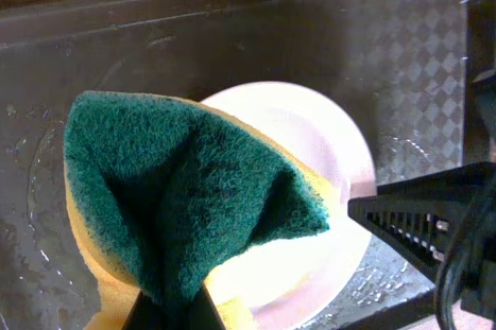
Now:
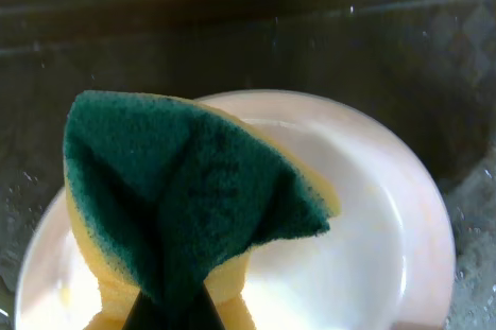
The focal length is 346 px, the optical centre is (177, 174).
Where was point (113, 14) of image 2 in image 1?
[158, 5]
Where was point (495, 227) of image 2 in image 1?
[397, 132]
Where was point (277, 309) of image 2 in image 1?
hidden
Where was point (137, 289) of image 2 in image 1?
moved
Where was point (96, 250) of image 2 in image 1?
moved
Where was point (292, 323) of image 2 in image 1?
hidden
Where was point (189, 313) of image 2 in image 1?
on the gripper
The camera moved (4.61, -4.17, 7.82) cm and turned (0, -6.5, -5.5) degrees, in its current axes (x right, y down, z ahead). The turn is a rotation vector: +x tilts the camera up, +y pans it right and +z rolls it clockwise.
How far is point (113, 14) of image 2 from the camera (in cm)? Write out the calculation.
Same point in image 1: (158, 5)
Lens distortion: small
Without the rotation = (158, 5) rotated by (0, 6.5, 5.5) degrees = (214, 5)
Shift in x = 214 - 113 = 101 px
Pixels from centre = 214 - 177 = 37 px
Depth = (focal length × move right - pixels from centre × move ahead) / shift = (346 × 4.61 - 37 × 7.82) / 101 = (1595.06 - 289.34) / 101 = 1305.72 / 101 = 12.9 cm
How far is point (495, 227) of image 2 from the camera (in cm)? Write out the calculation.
Same point in image 1: (397, 132)
Lens distortion: small
Without the rotation = (397, 132) rotated by (0, 6.5, 5.5) degrees = (460, 153)
Shift in y = 153 - 227 = -74 px
Pixels from centre = 153 - 174 = -21 px
Depth = (focal length × move down - pixels from centre × move ahead) / shift = (346 × (-4.17) - (-21) × 7.82) / (-74) = (-1442.82 - (-164.22)) / (-74) = -1278.6 / (-74) = 17.3 cm
